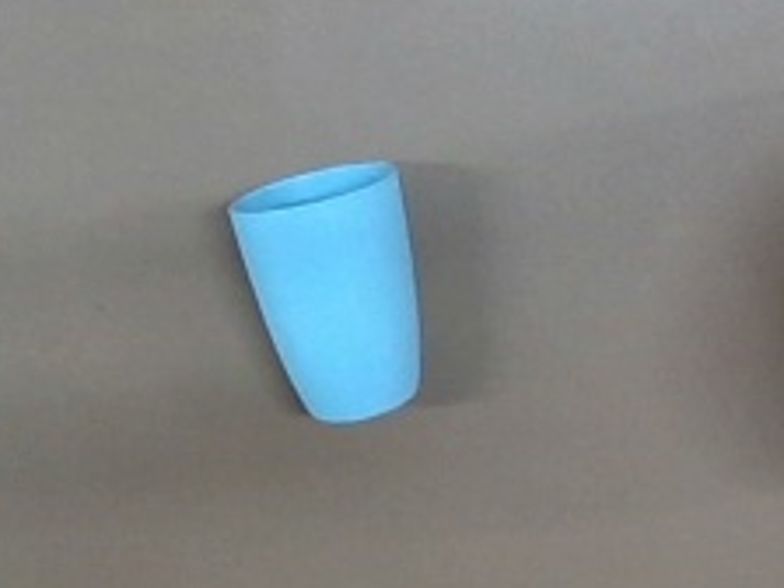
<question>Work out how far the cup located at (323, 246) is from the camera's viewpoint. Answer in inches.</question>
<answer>23 inches</answer>
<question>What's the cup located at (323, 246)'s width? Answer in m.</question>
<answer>0.07 metres</answer>
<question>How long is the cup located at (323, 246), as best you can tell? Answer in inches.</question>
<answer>5 inches</answer>
